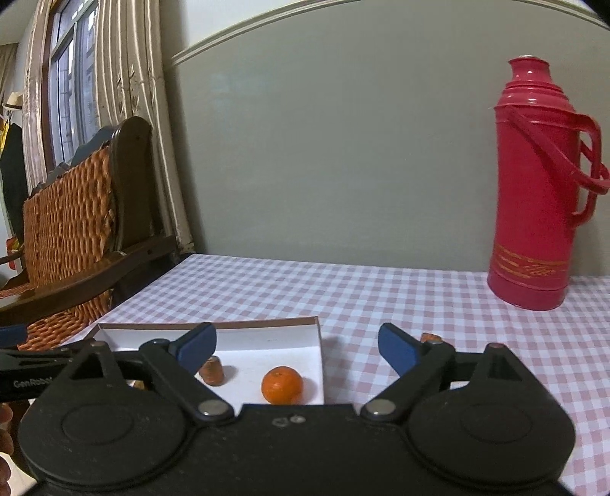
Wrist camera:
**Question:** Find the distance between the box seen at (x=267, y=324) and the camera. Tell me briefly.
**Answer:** The z-distance from the camera to the box seen at (x=267, y=324) is 33.2 centimeters.

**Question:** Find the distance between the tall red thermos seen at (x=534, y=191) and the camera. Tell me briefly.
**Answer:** The z-distance from the camera to the tall red thermos seen at (x=534, y=191) is 26.9 centimeters.

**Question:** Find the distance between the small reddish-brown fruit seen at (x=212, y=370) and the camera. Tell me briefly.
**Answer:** The z-distance from the camera to the small reddish-brown fruit seen at (x=212, y=370) is 28.4 centimeters.

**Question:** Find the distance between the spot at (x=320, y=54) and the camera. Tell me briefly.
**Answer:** The z-distance from the camera to the spot at (x=320, y=54) is 44.9 centimeters.

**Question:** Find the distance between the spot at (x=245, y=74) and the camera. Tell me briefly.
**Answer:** The z-distance from the camera to the spot at (x=245, y=74) is 52.9 centimeters.

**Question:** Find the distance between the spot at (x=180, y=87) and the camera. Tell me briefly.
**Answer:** The z-distance from the camera to the spot at (x=180, y=87) is 61.1 centimeters.

